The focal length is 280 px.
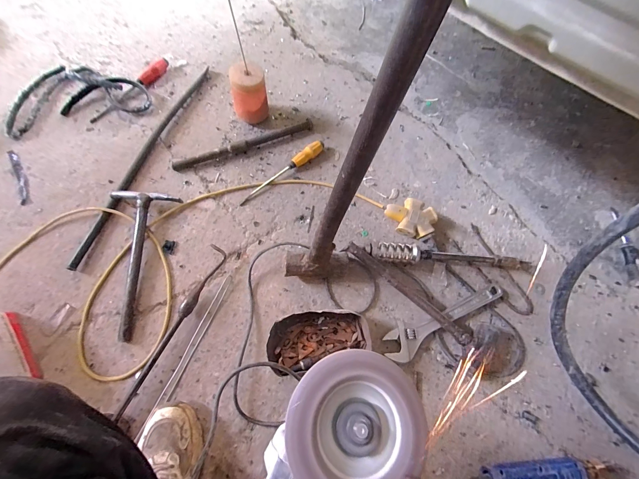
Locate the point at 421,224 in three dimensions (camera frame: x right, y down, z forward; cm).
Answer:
(23.1, -3.4, 63.1)

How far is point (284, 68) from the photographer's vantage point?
837 mm

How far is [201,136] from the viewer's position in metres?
0.738

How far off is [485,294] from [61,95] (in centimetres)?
118.9

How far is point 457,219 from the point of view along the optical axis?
687mm

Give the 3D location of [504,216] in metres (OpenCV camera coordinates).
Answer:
(0.458, -0.058, 0.692)

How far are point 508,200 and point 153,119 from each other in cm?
96.1

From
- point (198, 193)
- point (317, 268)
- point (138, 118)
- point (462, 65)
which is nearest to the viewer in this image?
point (317, 268)

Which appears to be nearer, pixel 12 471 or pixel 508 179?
pixel 12 471

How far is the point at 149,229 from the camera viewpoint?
24.84 inches

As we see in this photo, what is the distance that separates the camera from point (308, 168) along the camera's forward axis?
28.11 inches

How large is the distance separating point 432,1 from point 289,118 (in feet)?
1.987

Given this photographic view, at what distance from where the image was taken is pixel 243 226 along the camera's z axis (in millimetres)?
648

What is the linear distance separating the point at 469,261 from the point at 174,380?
66.3cm

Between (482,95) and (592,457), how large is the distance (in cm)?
88.5

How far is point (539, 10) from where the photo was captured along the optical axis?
0.916ft

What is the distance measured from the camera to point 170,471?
43.9 cm

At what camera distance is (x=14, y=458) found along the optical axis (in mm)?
176

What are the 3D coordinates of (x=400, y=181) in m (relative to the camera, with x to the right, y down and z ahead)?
(0.206, -0.148, 0.714)

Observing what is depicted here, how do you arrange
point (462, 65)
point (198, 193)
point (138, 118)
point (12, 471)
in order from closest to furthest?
point (12, 471), point (198, 193), point (138, 118), point (462, 65)

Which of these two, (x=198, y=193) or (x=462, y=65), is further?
(x=462, y=65)

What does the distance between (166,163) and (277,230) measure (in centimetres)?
33.3

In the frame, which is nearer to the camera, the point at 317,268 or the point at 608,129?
the point at 317,268
